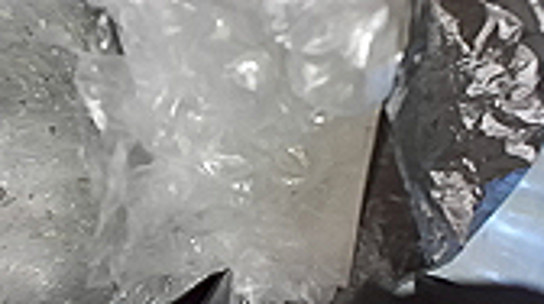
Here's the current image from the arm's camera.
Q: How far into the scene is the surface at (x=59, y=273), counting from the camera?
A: 24.0 cm
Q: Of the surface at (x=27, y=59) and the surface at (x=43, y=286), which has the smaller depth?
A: The surface at (x=27, y=59)
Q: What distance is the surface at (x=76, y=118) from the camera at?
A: 22.1 cm
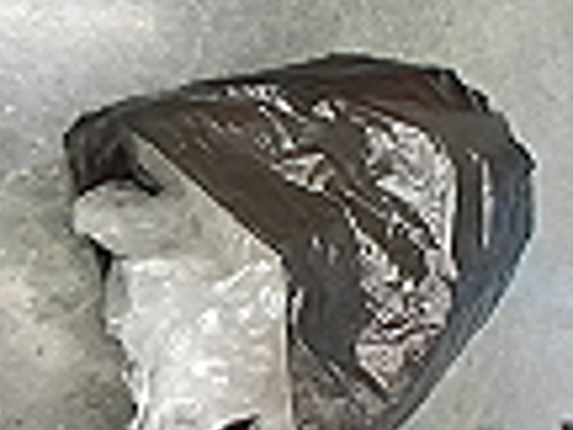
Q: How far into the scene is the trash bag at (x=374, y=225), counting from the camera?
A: 28.5 cm
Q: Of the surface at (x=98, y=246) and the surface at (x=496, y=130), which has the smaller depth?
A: The surface at (x=496, y=130)
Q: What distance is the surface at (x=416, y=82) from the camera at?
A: 33.7 cm
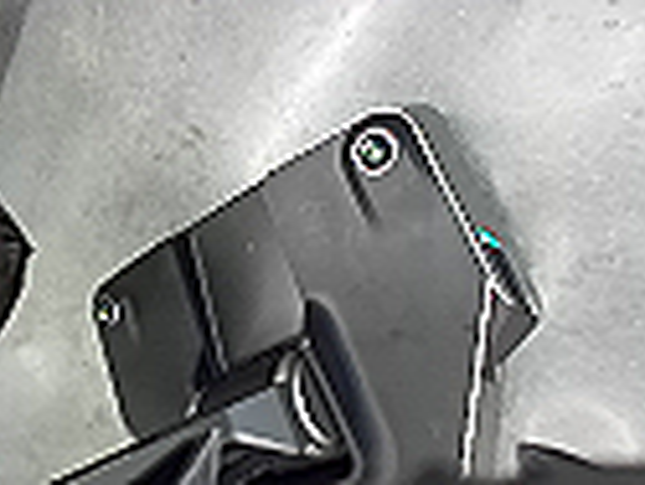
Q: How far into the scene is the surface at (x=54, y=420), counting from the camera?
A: 135.3 cm
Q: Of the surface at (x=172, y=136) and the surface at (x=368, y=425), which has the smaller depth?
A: The surface at (x=368, y=425)
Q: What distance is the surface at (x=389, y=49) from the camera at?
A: 83.2 cm
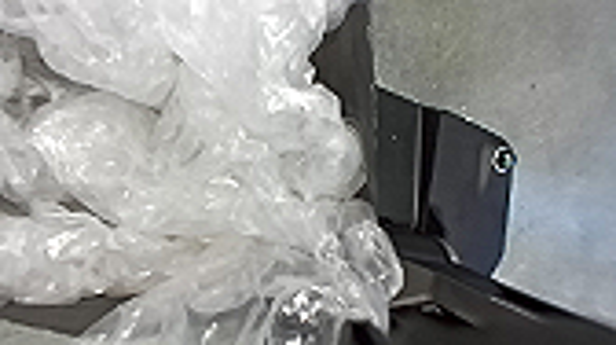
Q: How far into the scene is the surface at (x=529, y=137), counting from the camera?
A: 116.5 cm
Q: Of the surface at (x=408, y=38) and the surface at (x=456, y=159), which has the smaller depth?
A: The surface at (x=456, y=159)
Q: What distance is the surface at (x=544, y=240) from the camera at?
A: 124.1 cm
